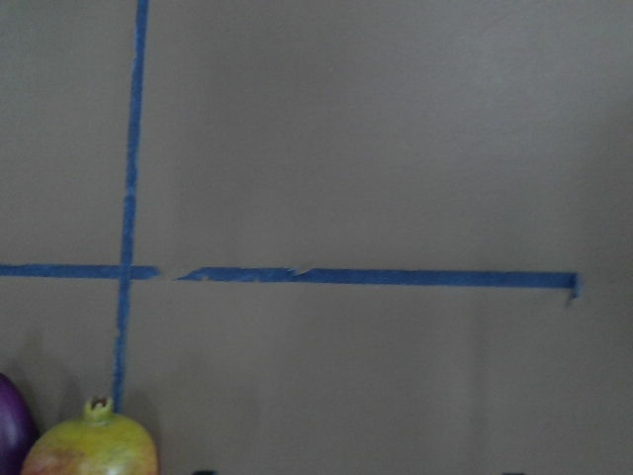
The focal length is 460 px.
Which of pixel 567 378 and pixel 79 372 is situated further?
pixel 79 372

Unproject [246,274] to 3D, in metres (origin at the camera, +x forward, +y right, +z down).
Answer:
(0.319, -0.050, 0.027)

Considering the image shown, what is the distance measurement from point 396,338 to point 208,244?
14.6 centimetres

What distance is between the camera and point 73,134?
361 millimetres

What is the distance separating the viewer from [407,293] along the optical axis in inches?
11.70

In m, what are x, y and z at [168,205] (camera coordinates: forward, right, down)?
(0.338, -0.110, -0.023)

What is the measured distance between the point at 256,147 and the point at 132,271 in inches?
5.08

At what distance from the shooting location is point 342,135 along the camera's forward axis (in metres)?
0.320

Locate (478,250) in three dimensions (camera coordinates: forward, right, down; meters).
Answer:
(0.292, 0.103, 0.010)

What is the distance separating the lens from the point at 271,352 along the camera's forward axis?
0.309 m

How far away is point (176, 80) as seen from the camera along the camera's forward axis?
1.148 ft

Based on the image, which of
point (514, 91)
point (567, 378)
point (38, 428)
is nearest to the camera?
point (567, 378)

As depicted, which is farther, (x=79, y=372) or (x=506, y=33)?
(x=79, y=372)

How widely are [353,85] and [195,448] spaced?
0.896 ft

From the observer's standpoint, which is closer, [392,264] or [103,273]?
[392,264]

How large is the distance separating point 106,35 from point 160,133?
10.0cm

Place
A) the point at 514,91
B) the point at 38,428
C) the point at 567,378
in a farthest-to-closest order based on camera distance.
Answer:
1. the point at 38,428
2. the point at 514,91
3. the point at 567,378

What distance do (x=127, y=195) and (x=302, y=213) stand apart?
0.137m

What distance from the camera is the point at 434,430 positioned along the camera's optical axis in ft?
0.929

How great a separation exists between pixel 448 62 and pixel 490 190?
0.093 metres

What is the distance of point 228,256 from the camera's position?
324mm

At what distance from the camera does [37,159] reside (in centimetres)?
36.5

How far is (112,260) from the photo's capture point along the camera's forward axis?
0.341m
